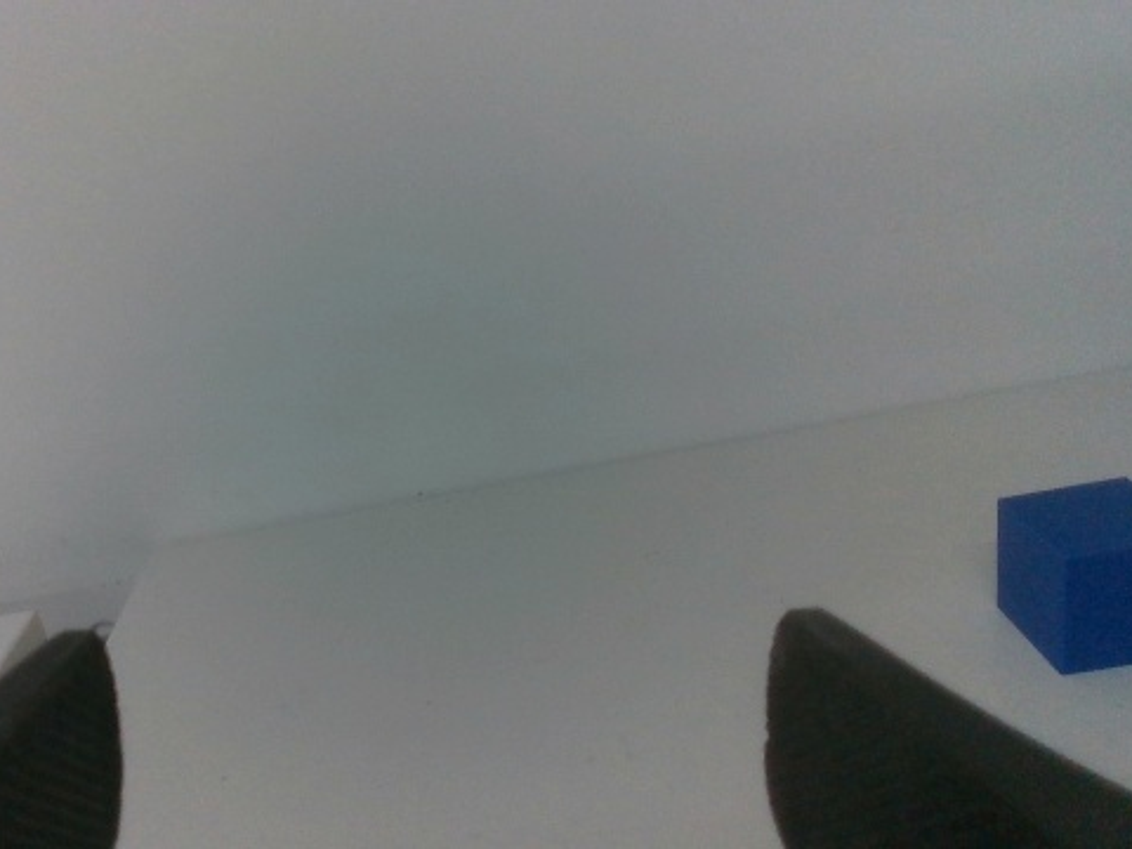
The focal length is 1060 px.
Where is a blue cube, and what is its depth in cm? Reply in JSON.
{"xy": [1081, 531], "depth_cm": 39.1}
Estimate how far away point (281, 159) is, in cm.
58.0
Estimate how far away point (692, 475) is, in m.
0.601
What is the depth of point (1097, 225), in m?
0.596
